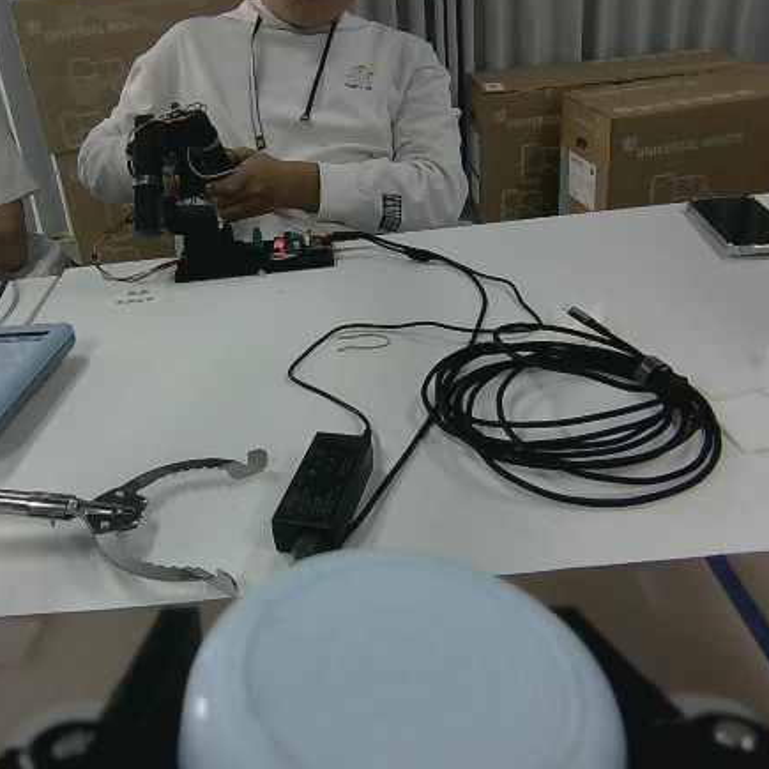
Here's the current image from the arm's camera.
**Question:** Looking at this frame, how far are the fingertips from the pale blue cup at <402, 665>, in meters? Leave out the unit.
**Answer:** 0.046

